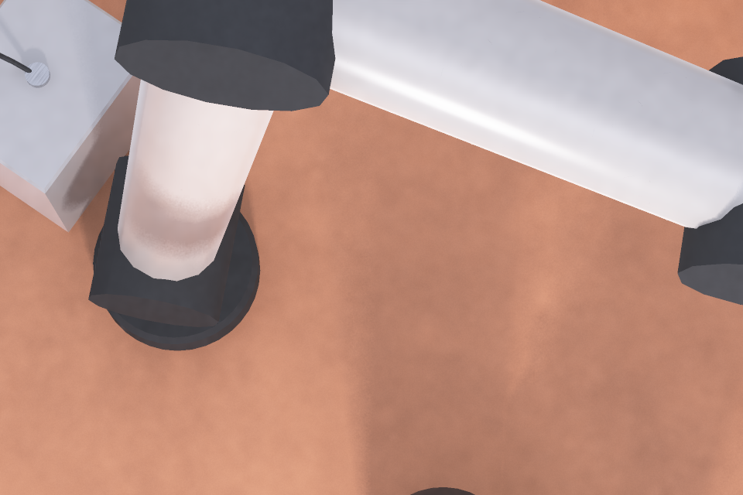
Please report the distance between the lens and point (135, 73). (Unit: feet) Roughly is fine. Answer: 3 ft
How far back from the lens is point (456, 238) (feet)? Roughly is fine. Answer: 5 ft
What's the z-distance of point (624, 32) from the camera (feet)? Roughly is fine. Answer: 5 ft
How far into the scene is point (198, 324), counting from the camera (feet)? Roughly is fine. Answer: 5 ft
